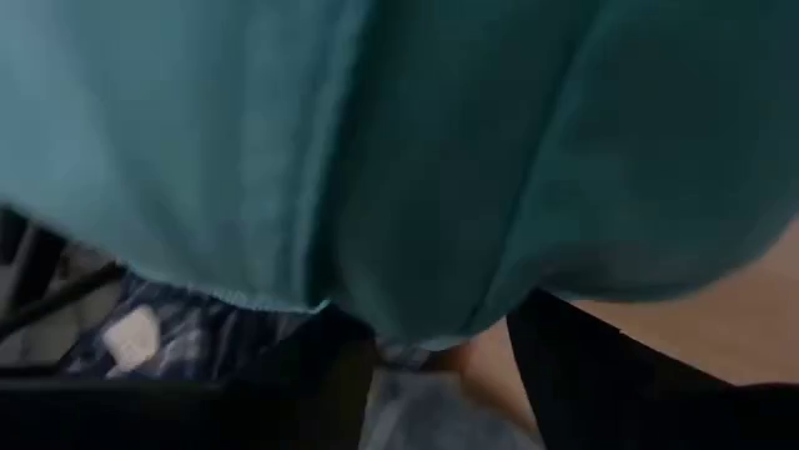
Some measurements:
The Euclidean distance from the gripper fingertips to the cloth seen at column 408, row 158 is 5.9 centimeters.
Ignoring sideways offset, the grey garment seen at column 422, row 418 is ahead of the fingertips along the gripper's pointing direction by 7.5 centimeters.
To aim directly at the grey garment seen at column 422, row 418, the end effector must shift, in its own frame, down.
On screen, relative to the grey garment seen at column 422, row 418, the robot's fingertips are higher.
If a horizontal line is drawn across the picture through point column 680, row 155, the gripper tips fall below it.
